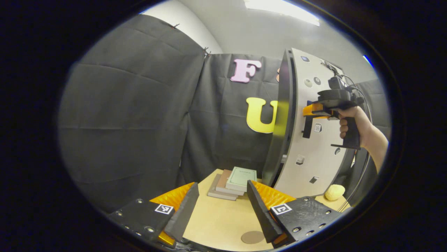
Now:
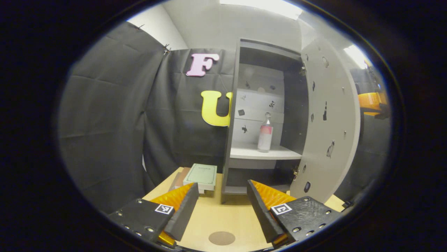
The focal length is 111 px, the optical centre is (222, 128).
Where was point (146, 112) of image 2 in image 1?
[190, 113]
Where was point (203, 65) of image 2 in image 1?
[247, 72]
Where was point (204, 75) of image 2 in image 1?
[248, 82]
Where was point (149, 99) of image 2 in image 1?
[193, 101]
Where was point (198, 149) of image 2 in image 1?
[239, 153]
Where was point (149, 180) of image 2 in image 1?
[182, 179]
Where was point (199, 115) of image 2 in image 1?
[243, 121]
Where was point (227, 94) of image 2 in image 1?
[272, 102]
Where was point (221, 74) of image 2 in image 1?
[264, 82]
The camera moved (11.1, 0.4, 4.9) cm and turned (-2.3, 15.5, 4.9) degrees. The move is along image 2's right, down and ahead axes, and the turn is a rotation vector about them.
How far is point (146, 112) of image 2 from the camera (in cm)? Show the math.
Same point in image 1: (190, 113)
Lens distortion: too large to triangulate
Depth by eye ≈ 85.1 cm
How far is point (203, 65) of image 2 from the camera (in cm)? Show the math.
Same point in image 1: (247, 72)
Lens distortion: too large to triangulate
Depth by eye ≈ 91.4 cm
